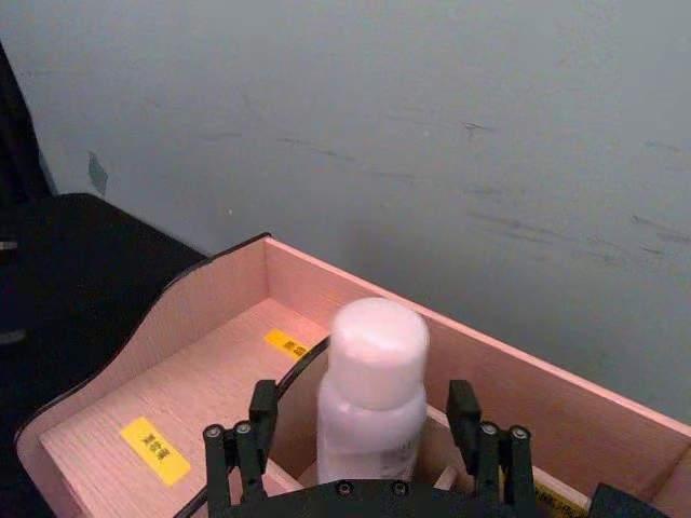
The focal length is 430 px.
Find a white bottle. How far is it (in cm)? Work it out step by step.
Location: (373, 399)
Endpoints: (320, 389), (425, 393)
Span in pixels = sqrt((425 - 320)**2 + (393 - 389)**2) = 105 px
Real span ~ 4.0 cm
Distance = focal length * real span / span in pixels = 430 * 4.0 / 105 = 16.4 cm
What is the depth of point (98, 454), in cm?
22.3
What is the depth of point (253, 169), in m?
0.439
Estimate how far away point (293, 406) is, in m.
0.219
